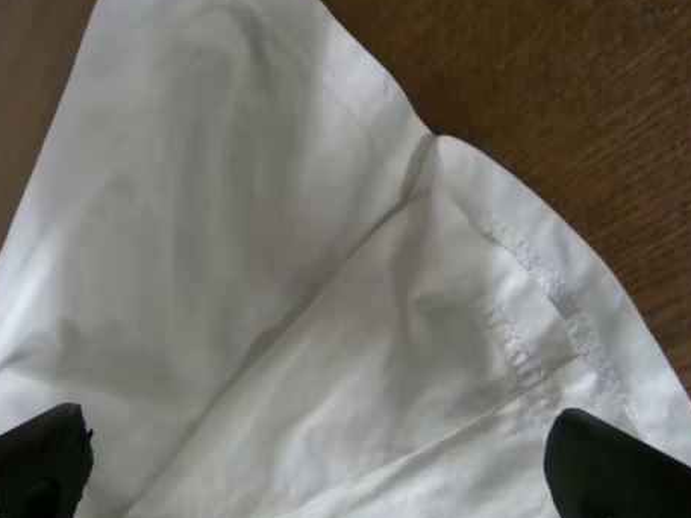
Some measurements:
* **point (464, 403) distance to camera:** 17.4 cm
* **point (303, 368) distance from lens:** 20.6 cm
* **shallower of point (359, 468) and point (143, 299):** point (359, 468)
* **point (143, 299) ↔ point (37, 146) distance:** 12.4 cm
